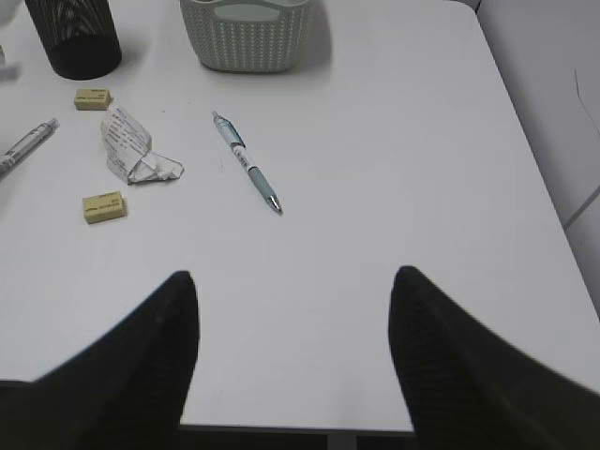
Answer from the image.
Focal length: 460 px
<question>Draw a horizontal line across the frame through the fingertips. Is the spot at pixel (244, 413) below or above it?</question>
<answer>below</answer>
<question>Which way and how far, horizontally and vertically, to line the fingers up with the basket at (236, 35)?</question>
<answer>left 6 centimetres and up 4 centimetres</answer>
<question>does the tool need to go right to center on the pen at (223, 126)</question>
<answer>no</answer>
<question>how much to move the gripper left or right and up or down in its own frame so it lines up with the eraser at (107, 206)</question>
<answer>left 16 centimetres and down 9 centimetres</answer>
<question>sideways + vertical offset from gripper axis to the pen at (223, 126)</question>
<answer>left 7 centimetres and down 5 centimetres</answer>
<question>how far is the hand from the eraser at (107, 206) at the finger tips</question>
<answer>approx. 32 centimetres</answer>
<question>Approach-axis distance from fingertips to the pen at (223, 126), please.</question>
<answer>approx. 37 centimetres</answer>
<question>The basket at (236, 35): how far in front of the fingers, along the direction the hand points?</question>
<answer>approx. 42 centimetres</answer>
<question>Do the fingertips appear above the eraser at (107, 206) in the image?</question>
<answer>no</answer>
